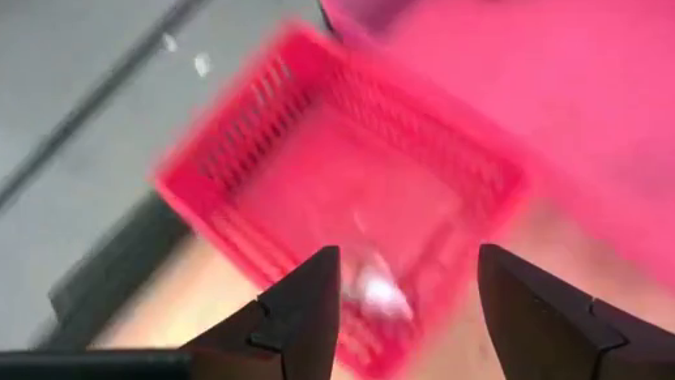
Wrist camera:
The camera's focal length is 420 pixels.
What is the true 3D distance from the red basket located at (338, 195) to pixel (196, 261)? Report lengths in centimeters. 9.5 centimeters
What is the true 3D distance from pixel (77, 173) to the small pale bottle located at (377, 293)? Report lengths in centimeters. 144.5 centimeters
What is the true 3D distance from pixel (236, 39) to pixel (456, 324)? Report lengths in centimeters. 134.6 centimeters
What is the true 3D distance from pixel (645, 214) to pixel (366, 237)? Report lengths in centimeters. 14.6 centimeters
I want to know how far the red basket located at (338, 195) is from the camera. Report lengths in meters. 0.250 meters
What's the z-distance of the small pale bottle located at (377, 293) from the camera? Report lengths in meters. 0.210 meters
